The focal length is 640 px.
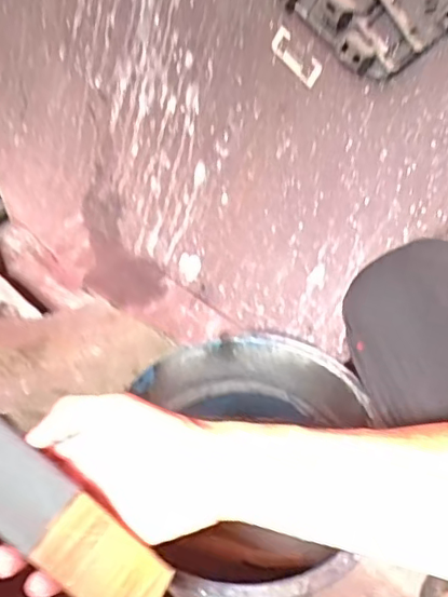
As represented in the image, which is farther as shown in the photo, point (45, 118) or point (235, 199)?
point (45, 118)

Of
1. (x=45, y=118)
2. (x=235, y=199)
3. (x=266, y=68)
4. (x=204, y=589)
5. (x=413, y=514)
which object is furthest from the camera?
(x=45, y=118)

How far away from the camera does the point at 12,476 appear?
0.404 metres

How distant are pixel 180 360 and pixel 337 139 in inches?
10.79

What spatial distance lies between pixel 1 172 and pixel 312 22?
1.926ft

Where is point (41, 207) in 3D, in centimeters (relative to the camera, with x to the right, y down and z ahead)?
(-26.9, -13.4, 92.5)

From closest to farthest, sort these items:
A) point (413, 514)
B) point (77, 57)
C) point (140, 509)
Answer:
point (413, 514) < point (140, 509) < point (77, 57)

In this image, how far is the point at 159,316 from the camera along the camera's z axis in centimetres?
77.8

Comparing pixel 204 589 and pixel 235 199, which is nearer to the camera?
pixel 204 589

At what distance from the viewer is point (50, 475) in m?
0.412

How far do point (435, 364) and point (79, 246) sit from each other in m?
0.565

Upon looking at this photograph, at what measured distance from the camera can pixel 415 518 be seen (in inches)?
14.94

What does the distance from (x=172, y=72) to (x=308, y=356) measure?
347 millimetres

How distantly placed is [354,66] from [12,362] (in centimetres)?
49.8

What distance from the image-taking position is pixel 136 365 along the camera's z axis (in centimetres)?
79.6

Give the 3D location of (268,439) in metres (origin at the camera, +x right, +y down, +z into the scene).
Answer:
(0.028, 0.089, 0.410)

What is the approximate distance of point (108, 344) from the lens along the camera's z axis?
769 mm

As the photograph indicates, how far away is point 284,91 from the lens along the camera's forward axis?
61.5 cm

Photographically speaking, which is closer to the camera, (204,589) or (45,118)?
(204,589)

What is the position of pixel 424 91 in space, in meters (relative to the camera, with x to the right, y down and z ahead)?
(0.164, -0.169, 0.515)

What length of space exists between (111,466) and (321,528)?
0.139 m

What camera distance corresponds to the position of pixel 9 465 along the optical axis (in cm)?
40.4

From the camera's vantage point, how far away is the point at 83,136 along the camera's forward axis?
33.03 inches
